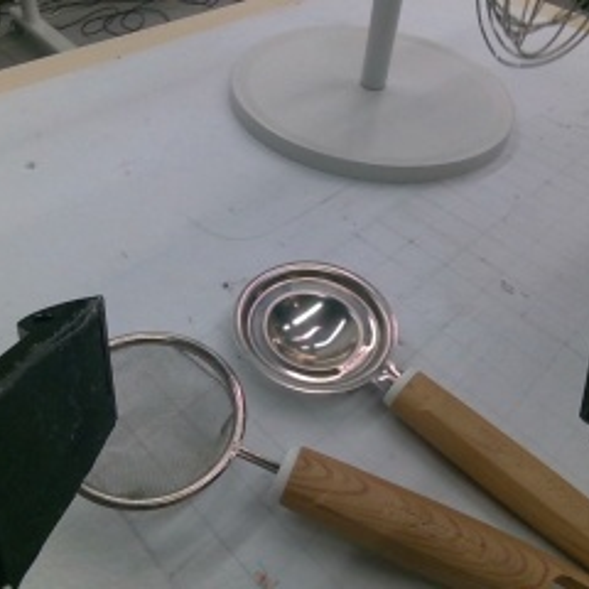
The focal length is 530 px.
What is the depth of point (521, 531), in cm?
19.5
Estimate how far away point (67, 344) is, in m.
0.079
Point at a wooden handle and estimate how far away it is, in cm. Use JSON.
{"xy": [494, 460], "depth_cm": 19.4}
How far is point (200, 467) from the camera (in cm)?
20.2
